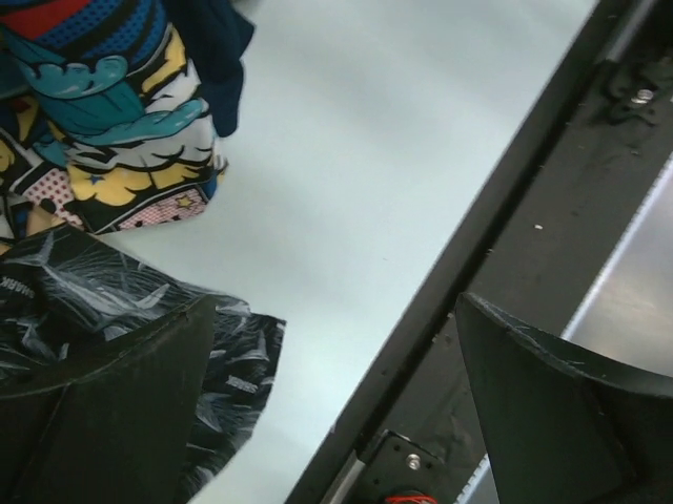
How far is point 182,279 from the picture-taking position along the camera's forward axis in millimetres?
386

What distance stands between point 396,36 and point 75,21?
294 millimetres

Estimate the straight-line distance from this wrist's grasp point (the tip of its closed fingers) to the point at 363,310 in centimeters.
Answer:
26.5

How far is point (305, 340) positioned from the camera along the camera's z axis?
15.95 inches

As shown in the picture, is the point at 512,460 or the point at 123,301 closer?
the point at 512,460

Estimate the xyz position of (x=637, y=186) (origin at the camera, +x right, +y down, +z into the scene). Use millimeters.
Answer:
(310, -66, 429)

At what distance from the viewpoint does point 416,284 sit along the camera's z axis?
415 millimetres

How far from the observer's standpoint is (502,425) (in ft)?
0.358

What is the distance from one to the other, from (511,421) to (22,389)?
104 millimetres

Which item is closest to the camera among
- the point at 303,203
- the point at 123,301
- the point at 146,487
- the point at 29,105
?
the point at 146,487

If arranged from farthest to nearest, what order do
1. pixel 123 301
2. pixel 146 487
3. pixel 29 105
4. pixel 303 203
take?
pixel 303 203
pixel 123 301
pixel 29 105
pixel 146 487

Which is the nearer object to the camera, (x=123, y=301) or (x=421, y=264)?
(x=123, y=301)

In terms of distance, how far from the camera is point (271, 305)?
399mm

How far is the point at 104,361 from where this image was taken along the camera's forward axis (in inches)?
3.43

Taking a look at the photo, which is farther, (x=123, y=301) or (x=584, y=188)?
(x=584, y=188)

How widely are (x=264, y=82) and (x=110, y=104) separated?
0.594 feet

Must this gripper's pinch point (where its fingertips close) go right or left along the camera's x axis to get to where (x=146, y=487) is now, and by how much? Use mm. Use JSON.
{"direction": "left", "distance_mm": 44}

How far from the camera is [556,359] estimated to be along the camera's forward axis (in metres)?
0.088

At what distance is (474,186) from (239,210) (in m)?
0.232

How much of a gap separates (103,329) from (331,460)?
10.10 inches

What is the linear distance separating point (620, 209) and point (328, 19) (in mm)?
352

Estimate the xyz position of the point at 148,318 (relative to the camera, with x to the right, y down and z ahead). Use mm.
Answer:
(-166, 59, 357)

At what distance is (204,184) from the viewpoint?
1.113 feet

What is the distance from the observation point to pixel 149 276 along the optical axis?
1.210 ft

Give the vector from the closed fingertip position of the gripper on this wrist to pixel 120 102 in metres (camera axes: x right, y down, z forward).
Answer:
(-0.119, -0.099, 0.077)

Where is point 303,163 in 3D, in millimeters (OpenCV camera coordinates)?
(-35, -82, 392)

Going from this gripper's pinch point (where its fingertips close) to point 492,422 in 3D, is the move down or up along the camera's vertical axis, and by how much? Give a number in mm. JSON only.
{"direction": "down", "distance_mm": 31}
